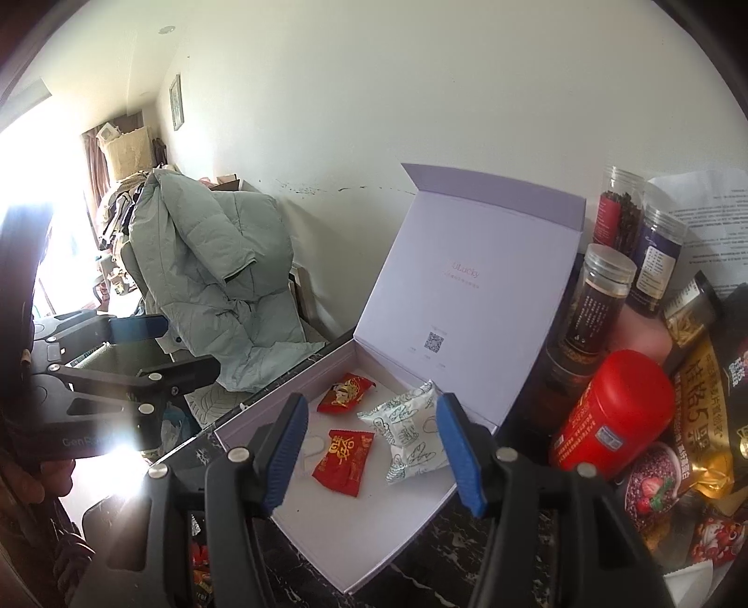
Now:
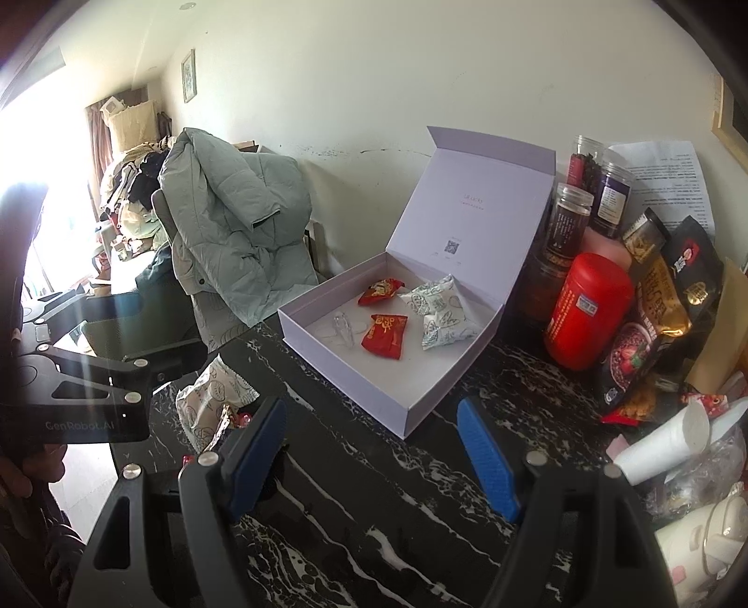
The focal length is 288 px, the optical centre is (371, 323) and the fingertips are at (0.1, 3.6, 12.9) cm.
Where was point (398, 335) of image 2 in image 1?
[357, 465]
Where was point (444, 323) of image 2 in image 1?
[413, 461]
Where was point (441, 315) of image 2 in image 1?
[409, 452]
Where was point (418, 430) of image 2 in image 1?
[368, 586]
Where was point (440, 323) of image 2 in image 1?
[408, 461]
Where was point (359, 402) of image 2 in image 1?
[303, 553]
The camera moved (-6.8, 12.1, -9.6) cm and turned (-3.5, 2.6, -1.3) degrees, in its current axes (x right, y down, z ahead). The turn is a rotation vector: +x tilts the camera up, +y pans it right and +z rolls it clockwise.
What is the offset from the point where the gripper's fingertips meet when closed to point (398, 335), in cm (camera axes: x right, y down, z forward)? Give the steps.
Same point in image 1: (357, 465)
Lens distortion: too large to triangulate
Depth by eye ≈ 38.9 cm
Right of the camera = (x - centre x) * depth / focal length = (398 - 371) * 38.9 / 288 = 3.6 cm
Down from the camera = (y - centre y) * depth / focal length = (335 - 323) * 38.9 / 288 = 1.6 cm
Offset = (right, down, depth) - fingertips = (3.6, 1.6, 38.9) - (0.1, 3.6, 12.9) = (3.5, -2.0, 26.0) cm
Between the fingers? no
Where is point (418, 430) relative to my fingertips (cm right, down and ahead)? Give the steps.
Same point in image 1: (368, 586)
Lens distortion: too large to triangulate
Depth by eye ≈ 30.0 cm
Right of the camera ≈ 5.2 cm
Down from the camera ≈ 11.8 cm
Offset = (right, down, depth) - fingertips = (5.2, 11.8, 30.0) - (0.1, 3.6, 12.9) = (5.1, 8.2, 17.1) cm
Between the fingers? no
